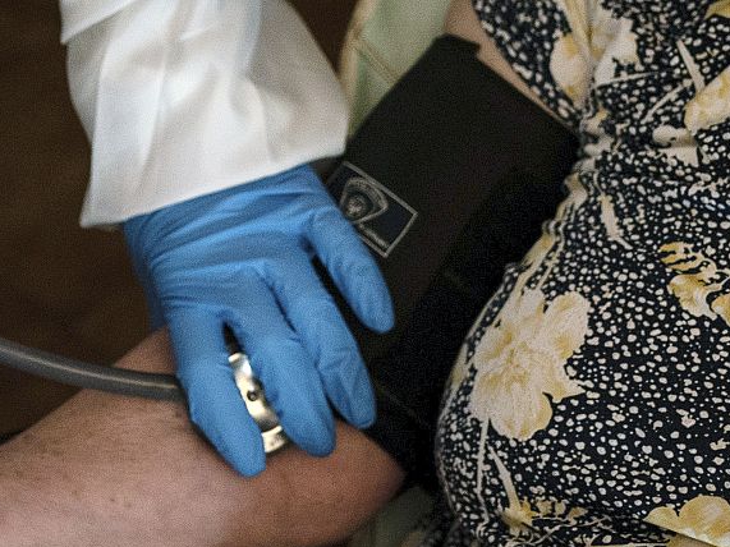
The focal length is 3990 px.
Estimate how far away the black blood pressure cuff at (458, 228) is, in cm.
162.5
